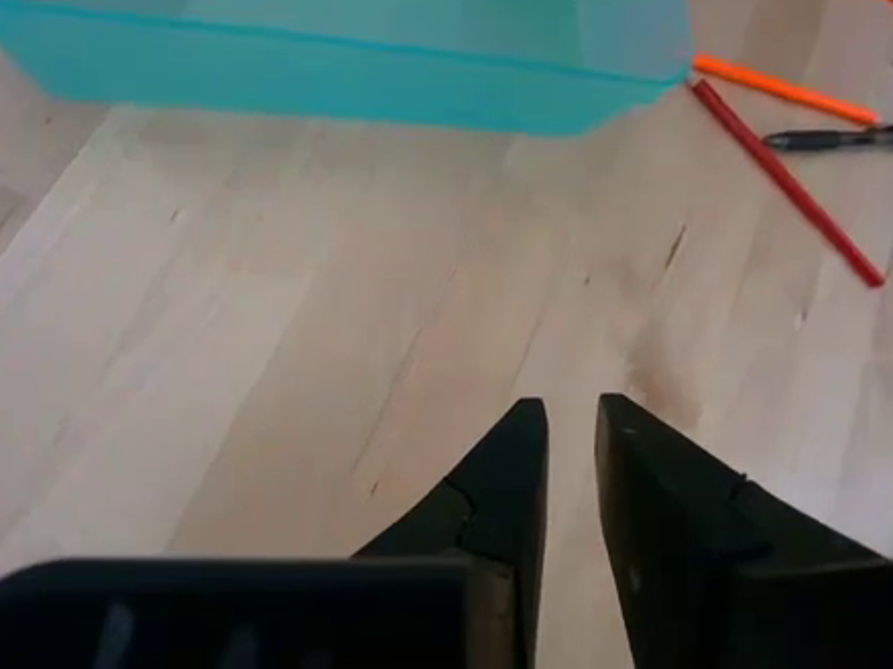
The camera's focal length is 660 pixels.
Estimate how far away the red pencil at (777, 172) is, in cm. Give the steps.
Actual size ≈ 16.2 cm
Endpoints: (696, 83), (881, 286)
Apparent size = √((881 - 696)² + (286 - 83)²) = 275 px
Depth = focal length · actual size / apparent size = 660 · 16.2 / 275 = 38.9 cm
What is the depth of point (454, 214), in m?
0.292
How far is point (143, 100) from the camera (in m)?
0.245
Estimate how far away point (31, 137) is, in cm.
23.5
